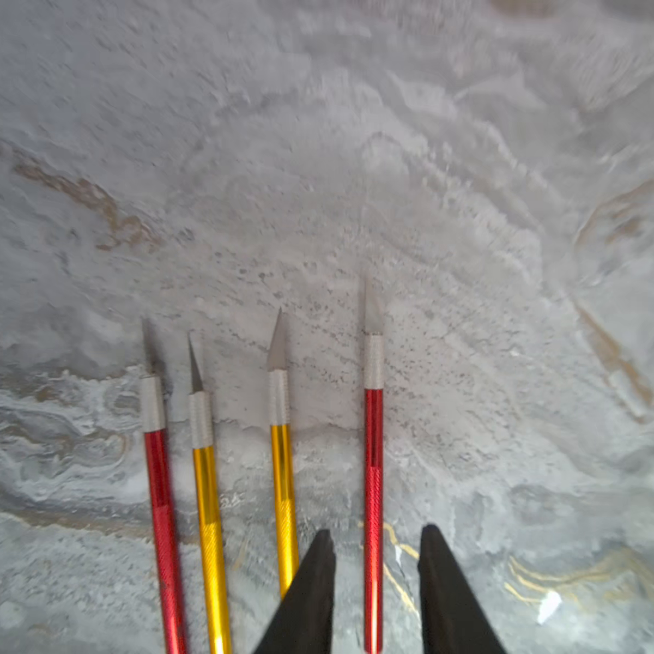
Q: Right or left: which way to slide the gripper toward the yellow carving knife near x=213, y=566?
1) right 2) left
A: 2)
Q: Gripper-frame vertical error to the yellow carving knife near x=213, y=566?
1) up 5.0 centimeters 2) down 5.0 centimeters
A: 2)
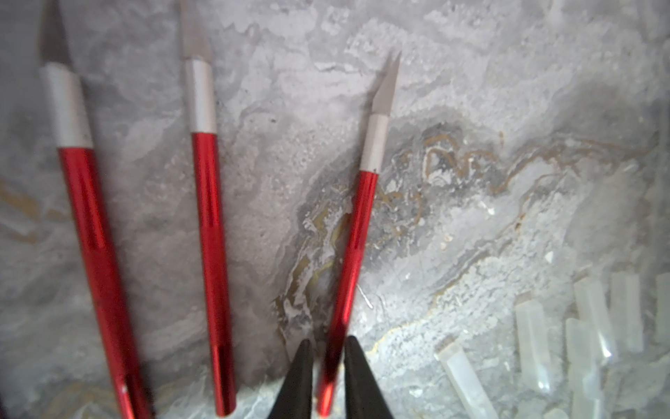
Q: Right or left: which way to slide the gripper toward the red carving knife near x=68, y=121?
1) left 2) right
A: 1)
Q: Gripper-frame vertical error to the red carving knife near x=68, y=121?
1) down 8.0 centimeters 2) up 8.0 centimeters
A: 2)
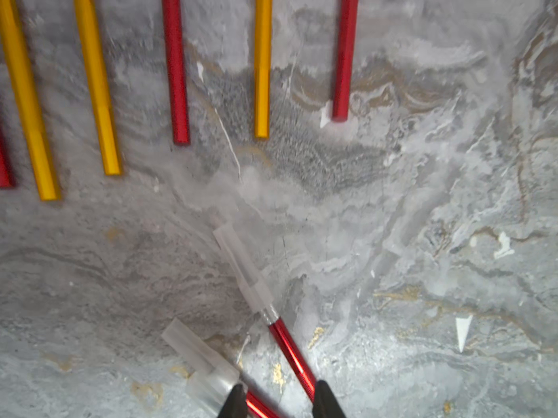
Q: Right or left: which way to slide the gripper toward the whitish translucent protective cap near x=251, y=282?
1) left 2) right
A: 1)
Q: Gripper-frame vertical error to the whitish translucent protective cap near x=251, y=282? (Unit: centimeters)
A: up 1.2 centimeters
